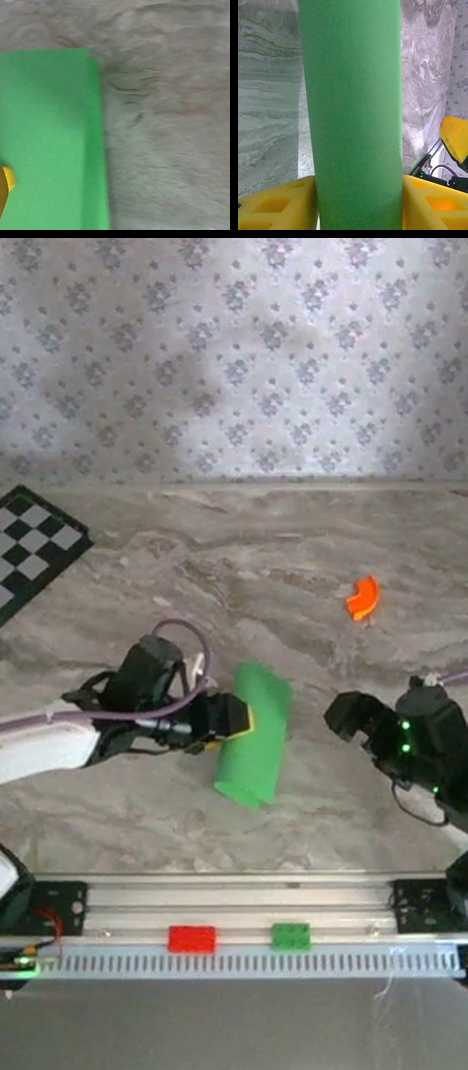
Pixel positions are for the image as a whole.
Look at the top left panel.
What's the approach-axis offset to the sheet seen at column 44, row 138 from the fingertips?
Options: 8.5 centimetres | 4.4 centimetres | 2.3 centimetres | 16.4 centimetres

8.5 centimetres

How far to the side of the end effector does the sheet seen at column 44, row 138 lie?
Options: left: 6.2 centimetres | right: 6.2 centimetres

left: 6.2 centimetres

